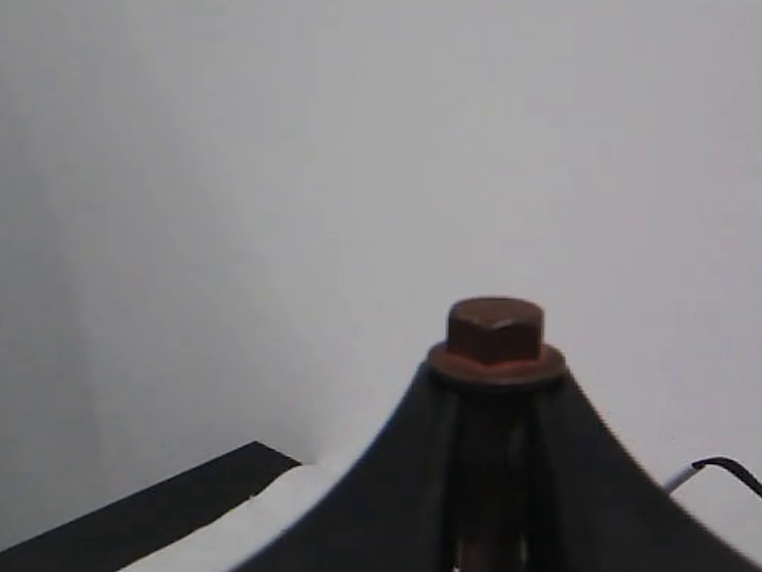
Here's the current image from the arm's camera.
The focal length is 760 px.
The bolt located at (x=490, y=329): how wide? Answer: 1.3 cm
